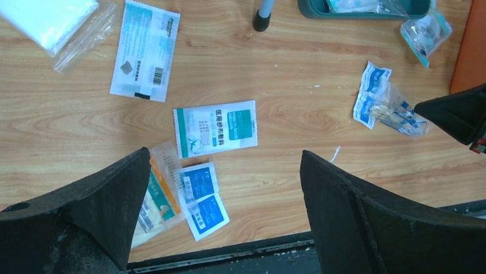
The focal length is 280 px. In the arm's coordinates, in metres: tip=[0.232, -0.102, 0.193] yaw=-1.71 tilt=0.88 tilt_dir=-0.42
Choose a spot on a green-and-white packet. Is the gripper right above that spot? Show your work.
Green-and-white packet: at (216, 128)
Where the gripper would land: (174, 130)
Offset right in the picture: about 0.052 m
Offset up in the picture: about 0.001 m
Picture right, in the arm's axes = (cos(yaw), sin(yaw)) = (cos(-1.71), sin(-1.71)) = (-0.139, -0.990)
Picture up, in the arm's axes = (-sin(yaw), cos(yaw)) = (0.990, -0.139)
Move = offset right * picture right + offset up * picture up = 0.052 * (-0.139, -0.990) + 0.001 * (0.990, -0.139) = (-0.006, -0.052) m
New position = tip + move = (0.232, -0.102) + (-0.006, -0.052) = (0.226, -0.154) m
Distance to move = sqrt((-0.006)^2 + (-0.052)^2) = 0.052 m
Lined up (within 0.02 m)? 0.052 >= 0.02, so no
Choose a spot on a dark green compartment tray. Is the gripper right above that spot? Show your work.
Dark green compartment tray: at (312, 9)
Where the gripper would land: (174, 130)
Offset right in the picture: about 0.166 m
Offset up in the picture: about 0.150 m
Picture right, in the arm's axes = (cos(yaw), sin(yaw)) = (cos(-1.71), sin(-1.71)) = (-0.139, -0.990)
Picture up, in the arm's axes = (-sin(yaw), cos(yaw)) = (0.990, -0.139)
Move = offset right * picture right + offset up * picture up = 0.166 * (-0.139, -0.990) + 0.150 * (0.990, -0.139) = (0.125, -0.185) m
New position = tip + move = (0.232, -0.102) + (0.125, -0.185) = (0.357, -0.287) m
Distance to move = sqrt(0.125^2 + (-0.185)^2) = 0.223 m
Lined up (within 0.02 m)? 0.223 >= 0.02, so no
